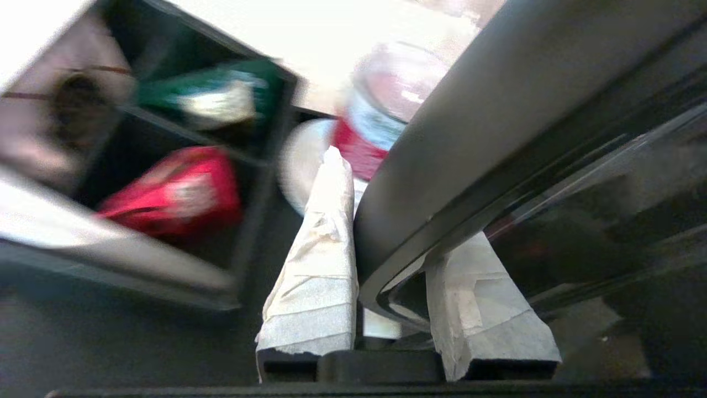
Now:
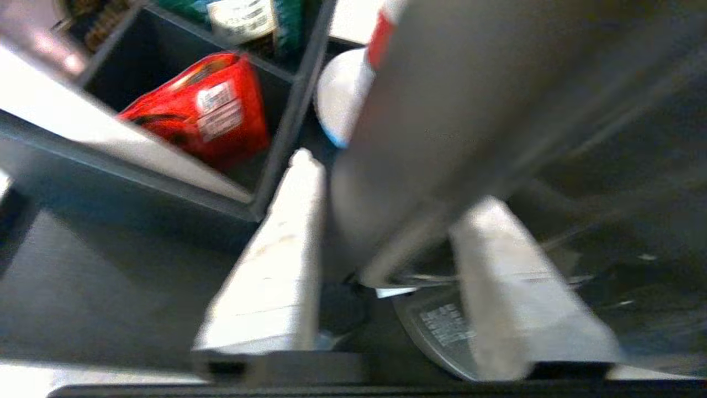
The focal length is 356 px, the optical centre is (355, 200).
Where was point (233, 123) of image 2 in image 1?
[210, 205]
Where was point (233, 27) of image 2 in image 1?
[211, 117]
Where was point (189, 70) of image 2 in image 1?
[168, 165]
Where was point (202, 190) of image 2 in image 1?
[181, 286]
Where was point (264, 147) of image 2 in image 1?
[237, 221]
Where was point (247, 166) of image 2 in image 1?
[220, 243]
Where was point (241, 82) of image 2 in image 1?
[217, 172]
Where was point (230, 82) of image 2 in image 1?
[207, 173]
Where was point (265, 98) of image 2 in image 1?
[239, 182]
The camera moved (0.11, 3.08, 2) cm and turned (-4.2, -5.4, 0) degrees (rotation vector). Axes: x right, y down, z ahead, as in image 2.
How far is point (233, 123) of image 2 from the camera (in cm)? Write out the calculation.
Same point in image 1: (210, 205)
Lens distortion: small
Without the rotation = (210, 205) rotated by (4.2, 5.4, 0) degrees = (248, 179)
Disparity in y = 179 - 123 = 56 px
Pixels from centre = 179 - 200 = -21 px
Depth = (focal length * move down - pixels from centre * move ahead) / disparity = (356 * 3.08 - (-21) * 2) / 56 = (1096.48 - (-42)) / 56 = 1138.48 / 56 = 20.3 cm
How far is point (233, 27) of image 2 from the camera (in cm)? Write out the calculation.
Same point in image 1: (211, 117)
Lens distortion: small
Without the rotation = (211, 117) rotated by (4.2, 5.4, 0) degrees = (246, 92)
Disparity in y = 92 - 27 = 65 px
Pixels from centre = 92 - 200 = -108 px
Depth = (focal length * move down - pixels from centre * move ahead) / disparity = (356 * 3.08 - (-108) * 2) / 65 = (1096.48 - (-216)) / 65 = 1312.48 / 65 = 20.2 cm
